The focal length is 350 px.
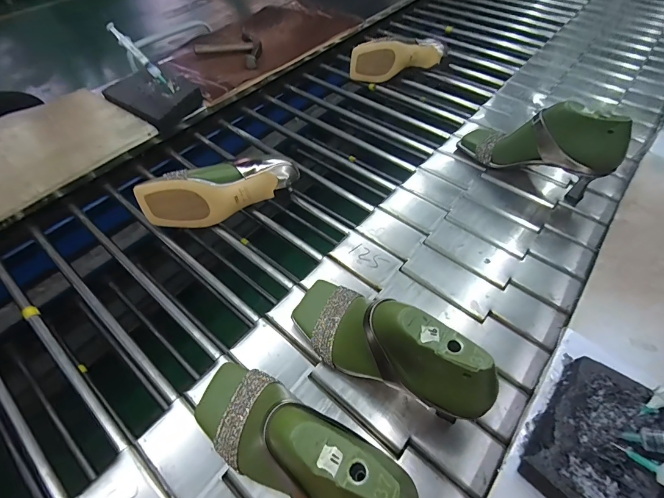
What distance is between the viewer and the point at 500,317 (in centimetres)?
44.6

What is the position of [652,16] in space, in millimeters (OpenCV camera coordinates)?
(967, -704, 1046)

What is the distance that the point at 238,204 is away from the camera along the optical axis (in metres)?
0.54

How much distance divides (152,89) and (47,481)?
0.62 meters

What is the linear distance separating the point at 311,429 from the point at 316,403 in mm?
142

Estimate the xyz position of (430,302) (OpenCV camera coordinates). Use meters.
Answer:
(0.132, 0.071, 0.462)

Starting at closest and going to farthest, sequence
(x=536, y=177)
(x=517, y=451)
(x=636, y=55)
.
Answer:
(x=517, y=451)
(x=536, y=177)
(x=636, y=55)

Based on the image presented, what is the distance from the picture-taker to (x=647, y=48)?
911 millimetres

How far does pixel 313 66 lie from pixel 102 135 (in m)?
0.51

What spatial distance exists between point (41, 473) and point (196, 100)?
0.60 meters

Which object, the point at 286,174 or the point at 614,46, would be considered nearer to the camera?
the point at 286,174

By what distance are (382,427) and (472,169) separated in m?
0.46

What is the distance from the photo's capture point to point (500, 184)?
0.60 m

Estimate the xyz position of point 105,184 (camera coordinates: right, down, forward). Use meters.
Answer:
(-0.398, -0.113, 0.609)

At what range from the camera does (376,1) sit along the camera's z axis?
3.803 ft

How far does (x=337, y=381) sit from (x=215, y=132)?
57.4cm

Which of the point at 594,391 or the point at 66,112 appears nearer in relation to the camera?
the point at 594,391

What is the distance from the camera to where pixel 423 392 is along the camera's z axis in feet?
1.05

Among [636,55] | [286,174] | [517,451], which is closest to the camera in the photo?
[517,451]

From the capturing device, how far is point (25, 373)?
0.62m

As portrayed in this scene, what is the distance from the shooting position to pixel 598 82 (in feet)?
2.64

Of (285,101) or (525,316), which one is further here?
(285,101)

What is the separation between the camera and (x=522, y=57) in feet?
2.90
